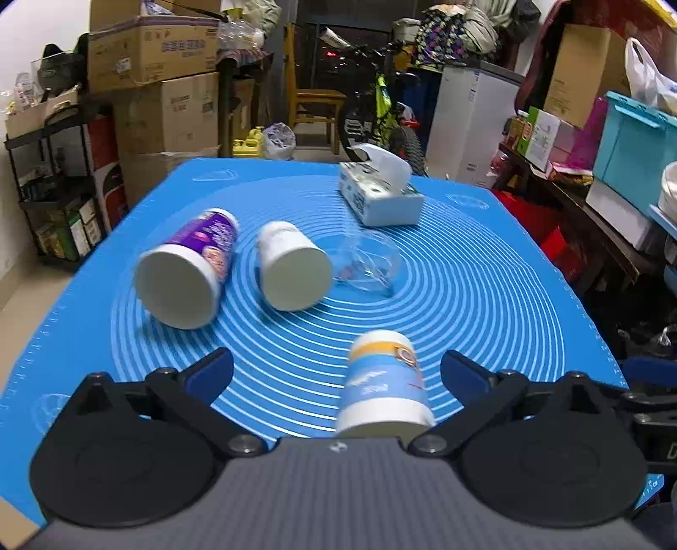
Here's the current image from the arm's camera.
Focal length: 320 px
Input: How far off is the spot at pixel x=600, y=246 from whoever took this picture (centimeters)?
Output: The spot at pixel x=600, y=246 has a depth from the camera of 62.2 cm.
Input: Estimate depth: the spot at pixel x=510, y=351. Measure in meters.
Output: In camera coordinates, the spot at pixel x=510, y=351 has a depth of 0.286 m.
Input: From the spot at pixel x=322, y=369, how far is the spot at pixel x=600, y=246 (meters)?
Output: The straight-line distance between the spot at pixel x=322, y=369 and the spot at pixel x=600, y=246 is 0.812 m.
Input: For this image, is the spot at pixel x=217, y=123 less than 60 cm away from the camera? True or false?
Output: false
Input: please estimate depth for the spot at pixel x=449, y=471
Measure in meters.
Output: Seen from the camera, the spot at pixel x=449, y=471 lies at a depth of 0.050 m.
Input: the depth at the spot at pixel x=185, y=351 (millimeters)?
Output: The z-distance from the camera to the spot at pixel x=185, y=351 is 246 mm.
